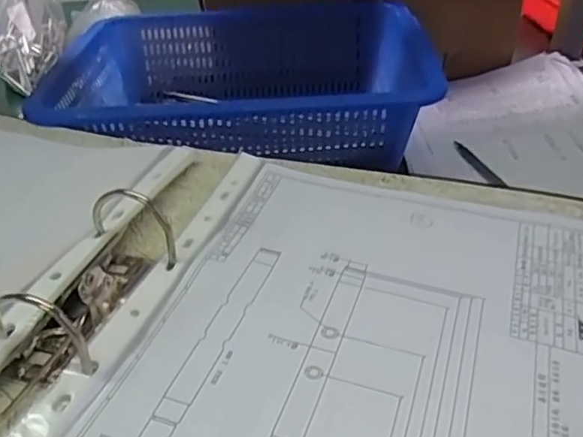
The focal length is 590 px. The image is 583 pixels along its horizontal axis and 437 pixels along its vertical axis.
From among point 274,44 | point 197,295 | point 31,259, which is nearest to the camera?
point 197,295

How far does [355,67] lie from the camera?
67.8 centimetres

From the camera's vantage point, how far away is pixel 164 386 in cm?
25.0

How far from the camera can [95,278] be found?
11.15 inches

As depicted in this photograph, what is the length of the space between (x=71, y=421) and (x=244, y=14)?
518 millimetres

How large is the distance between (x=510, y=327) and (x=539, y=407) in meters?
0.044

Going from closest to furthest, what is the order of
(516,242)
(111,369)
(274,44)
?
(111,369)
(516,242)
(274,44)

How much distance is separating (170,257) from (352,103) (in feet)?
0.686

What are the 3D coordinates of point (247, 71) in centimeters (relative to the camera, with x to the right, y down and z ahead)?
(-5.1, -17.0, 67.8)

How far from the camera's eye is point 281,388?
0.253 m

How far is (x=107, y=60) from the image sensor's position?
637mm

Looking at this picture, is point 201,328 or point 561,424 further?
point 201,328

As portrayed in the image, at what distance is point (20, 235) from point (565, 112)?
1.755 ft

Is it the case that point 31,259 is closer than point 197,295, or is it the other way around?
point 197,295

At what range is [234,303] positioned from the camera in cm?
29.1

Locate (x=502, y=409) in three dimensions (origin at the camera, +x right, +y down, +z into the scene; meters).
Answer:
(0.088, 0.080, 0.245)

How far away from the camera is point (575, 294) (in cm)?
29.6

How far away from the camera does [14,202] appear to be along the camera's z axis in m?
0.453

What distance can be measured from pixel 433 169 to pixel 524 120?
0.130 m

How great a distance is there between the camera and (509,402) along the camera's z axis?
0.814ft

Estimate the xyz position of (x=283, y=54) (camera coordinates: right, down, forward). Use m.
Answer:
(-0.009, -0.189, 0.676)

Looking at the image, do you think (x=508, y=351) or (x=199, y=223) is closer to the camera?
(x=508, y=351)

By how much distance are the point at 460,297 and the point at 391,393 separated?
7.2cm
